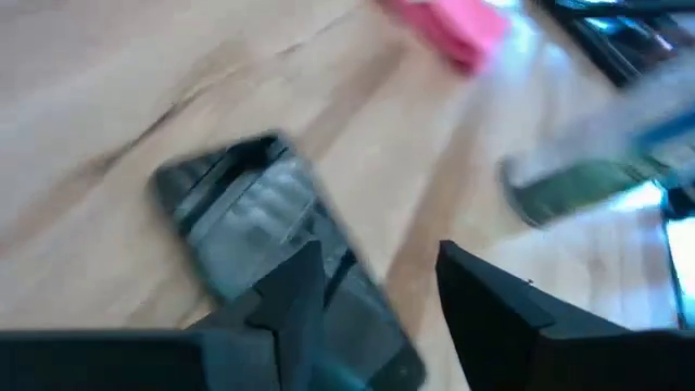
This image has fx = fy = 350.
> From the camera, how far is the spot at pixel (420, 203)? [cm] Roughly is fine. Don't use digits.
twenty-two centimetres
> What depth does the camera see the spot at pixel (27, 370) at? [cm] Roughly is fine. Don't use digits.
three centimetres
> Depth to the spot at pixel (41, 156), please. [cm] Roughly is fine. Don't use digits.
thirteen centimetres
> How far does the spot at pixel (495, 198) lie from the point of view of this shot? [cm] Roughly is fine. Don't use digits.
twenty-seven centimetres
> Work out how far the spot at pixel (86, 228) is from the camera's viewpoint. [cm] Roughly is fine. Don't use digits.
thirteen centimetres
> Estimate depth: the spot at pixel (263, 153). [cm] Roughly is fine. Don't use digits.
seventeen centimetres
